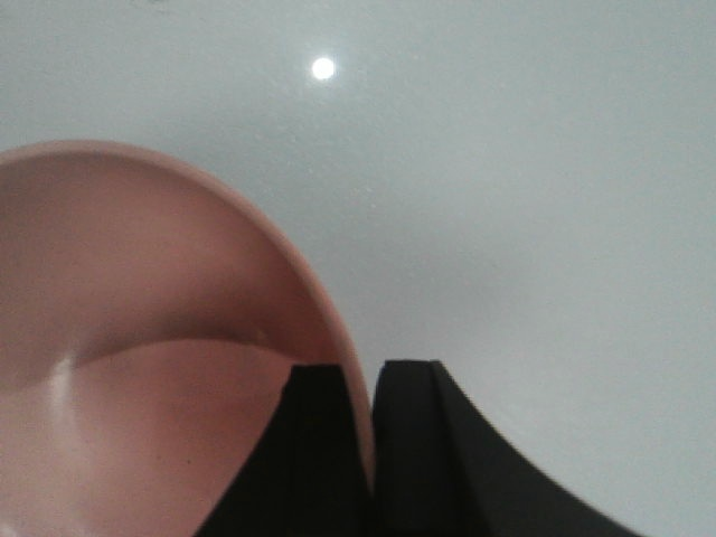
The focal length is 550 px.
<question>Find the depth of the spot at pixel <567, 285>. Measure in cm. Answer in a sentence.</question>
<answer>The distance from the camera to the spot at pixel <567, 285> is 25 centimeters.</answer>
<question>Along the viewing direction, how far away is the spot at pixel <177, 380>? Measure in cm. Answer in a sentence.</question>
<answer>The spot at pixel <177, 380> is at a depth of 16 centimeters.</answer>
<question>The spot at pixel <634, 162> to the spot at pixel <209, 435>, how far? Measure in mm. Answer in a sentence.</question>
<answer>As the crow flies, the spot at pixel <634, 162> to the spot at pixel <209, 435> is 215 millimeters.</answer>
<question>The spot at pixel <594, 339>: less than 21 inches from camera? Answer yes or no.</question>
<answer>Yes</answer>
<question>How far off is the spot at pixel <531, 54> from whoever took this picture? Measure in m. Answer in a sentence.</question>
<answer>The range from the camera to the spot at pixel <531, 54> is 0.27 meters.</answer>
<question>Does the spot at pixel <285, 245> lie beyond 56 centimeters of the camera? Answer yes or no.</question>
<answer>No</answer>
